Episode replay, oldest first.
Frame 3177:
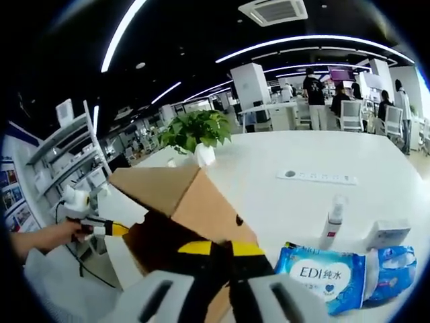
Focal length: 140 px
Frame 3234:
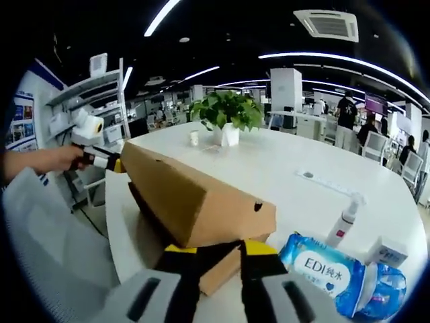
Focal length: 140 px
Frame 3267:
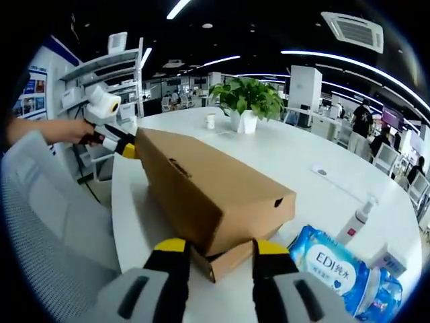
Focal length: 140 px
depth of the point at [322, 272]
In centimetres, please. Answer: 12 centimetres
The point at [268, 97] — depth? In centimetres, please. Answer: 55 centimetres
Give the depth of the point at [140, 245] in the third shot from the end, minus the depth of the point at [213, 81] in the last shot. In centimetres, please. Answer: -529 centimetres
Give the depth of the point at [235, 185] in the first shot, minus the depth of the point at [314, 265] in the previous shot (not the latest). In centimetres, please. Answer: 36 centimetres
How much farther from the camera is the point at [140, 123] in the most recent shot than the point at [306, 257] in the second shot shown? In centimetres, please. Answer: 88 centimetres
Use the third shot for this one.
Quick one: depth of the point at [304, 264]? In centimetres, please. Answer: 14 centimetres
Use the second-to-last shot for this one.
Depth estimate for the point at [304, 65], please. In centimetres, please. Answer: 330 centimetres
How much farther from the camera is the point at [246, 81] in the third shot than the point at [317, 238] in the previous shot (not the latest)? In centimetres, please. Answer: 31 centimetres
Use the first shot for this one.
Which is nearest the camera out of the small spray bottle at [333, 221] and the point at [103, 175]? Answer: the small spray bottle at [333, 221]
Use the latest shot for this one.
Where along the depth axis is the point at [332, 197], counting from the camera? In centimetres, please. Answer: 30 centimetres
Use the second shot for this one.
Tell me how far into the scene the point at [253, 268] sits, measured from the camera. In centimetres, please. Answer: 7 centimetres
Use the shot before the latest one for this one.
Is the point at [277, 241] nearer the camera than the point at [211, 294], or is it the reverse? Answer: the point at [211, 294]
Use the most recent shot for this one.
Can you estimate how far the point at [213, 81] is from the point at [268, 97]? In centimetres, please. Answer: 637 centimetres
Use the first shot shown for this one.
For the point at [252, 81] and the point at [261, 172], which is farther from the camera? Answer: the point at [252, 81]
